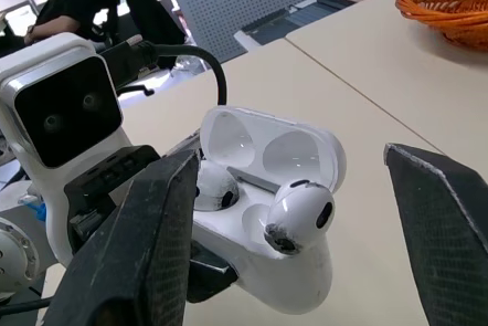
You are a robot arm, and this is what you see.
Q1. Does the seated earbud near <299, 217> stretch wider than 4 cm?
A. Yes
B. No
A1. B. No

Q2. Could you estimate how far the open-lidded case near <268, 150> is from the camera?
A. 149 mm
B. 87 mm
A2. A. 149 mm

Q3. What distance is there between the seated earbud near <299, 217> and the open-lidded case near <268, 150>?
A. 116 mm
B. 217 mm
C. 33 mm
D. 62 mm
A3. C. 33 mm

